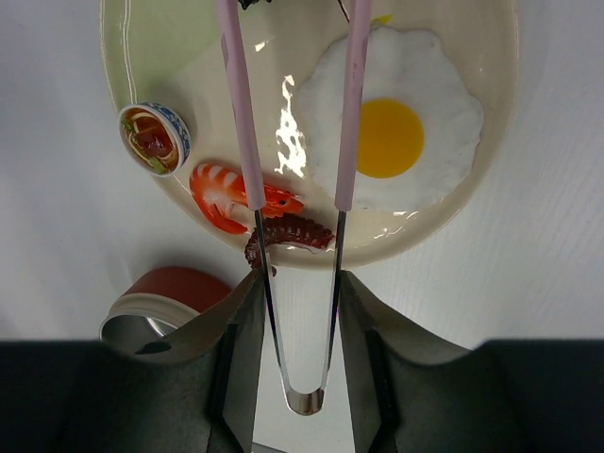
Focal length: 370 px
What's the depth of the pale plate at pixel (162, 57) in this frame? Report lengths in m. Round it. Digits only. 0.20
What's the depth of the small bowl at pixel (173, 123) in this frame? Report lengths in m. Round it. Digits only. 0.19
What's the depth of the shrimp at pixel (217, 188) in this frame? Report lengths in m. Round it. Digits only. 0.22
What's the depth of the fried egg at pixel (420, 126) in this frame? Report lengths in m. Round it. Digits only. 0.17
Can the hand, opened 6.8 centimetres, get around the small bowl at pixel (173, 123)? Yes
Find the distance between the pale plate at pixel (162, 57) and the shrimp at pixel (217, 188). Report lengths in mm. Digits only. 75
